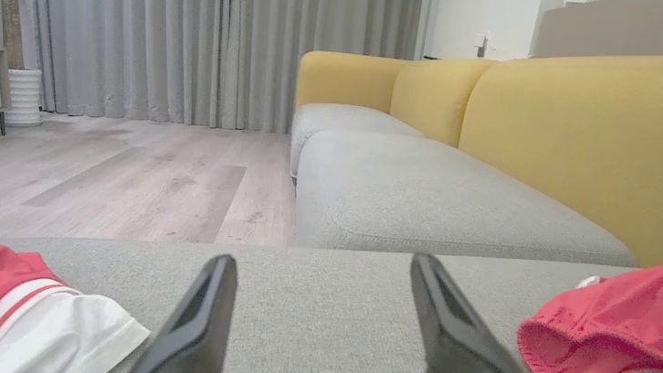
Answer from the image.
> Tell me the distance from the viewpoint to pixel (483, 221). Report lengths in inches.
It's 29.6 in away.
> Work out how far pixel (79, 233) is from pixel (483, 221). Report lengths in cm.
About 121.3 cm, straight-line.
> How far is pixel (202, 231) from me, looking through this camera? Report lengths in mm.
It's 1497 mm away.
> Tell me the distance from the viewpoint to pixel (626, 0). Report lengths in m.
The camera is 1.424 m from pixel (626, 0).
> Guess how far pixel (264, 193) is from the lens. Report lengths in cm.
It's about 202.1 cm away.
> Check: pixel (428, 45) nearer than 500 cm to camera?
Yes.
